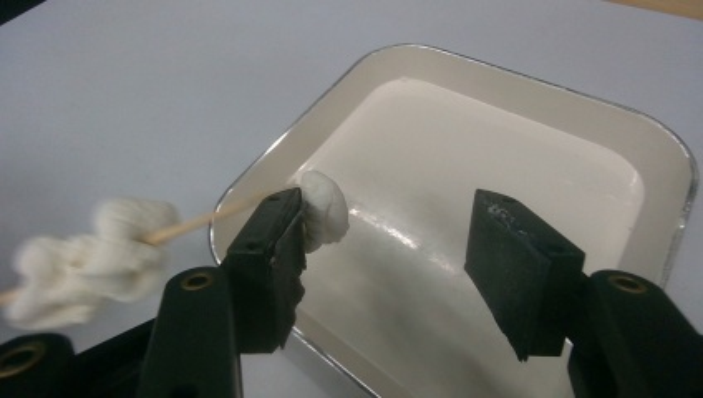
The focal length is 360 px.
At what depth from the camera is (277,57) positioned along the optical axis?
233 mm

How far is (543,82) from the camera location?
16.3cm

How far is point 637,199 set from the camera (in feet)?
0.472

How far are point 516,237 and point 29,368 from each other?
85 mm

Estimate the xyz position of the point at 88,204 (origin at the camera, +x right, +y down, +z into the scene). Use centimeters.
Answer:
(-13.5, 0.3, 18.5)

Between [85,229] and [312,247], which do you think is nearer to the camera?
[312,247]

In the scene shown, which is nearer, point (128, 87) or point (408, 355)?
point (408, 355)

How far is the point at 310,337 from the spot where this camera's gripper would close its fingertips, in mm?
46

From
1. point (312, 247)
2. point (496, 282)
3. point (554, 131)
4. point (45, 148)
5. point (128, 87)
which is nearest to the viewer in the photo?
point (496, 282)

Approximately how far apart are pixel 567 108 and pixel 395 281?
110 millimetres

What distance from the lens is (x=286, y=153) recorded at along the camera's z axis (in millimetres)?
169

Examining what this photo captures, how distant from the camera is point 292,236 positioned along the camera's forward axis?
0.085 meters

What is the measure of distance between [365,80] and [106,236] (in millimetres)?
143

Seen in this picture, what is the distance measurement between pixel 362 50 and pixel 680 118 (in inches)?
6.56

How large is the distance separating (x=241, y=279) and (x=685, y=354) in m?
0.071

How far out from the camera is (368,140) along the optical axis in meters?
0.181

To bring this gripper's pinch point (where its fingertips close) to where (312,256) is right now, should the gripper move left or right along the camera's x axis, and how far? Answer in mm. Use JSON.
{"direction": "left", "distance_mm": 25}

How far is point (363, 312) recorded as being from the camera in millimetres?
136

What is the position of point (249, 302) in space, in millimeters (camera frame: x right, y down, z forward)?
(-20, 20, 70)

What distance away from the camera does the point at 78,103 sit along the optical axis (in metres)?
0.232

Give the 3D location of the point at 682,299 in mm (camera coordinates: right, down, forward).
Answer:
(116, 35, 125)

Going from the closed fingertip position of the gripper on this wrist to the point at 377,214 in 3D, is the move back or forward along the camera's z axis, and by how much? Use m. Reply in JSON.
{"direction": "forward", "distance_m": 0.045}

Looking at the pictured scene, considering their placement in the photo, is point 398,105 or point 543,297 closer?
point 543,297

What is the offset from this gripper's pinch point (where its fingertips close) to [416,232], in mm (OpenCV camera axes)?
(19, 8, 38)

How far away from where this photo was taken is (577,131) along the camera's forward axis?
6.40 inches

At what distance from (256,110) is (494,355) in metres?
0.170

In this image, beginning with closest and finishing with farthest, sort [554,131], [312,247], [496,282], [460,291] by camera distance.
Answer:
[496,282]
[312,247]
[460,291]
[554,131]
